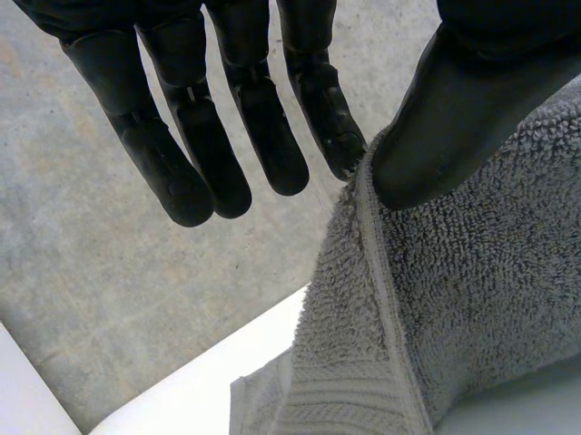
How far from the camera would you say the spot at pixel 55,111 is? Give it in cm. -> approximately 58.5 centimetres
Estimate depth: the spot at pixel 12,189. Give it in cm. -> approximately 57.0 centimetres
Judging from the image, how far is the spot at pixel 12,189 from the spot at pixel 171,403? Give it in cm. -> approximately 42.4 centimetres
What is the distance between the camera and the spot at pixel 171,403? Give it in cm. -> approximately 50.6 centimetres
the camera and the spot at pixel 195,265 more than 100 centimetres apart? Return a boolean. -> false
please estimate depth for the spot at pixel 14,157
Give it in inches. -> approximately 22.5 inches
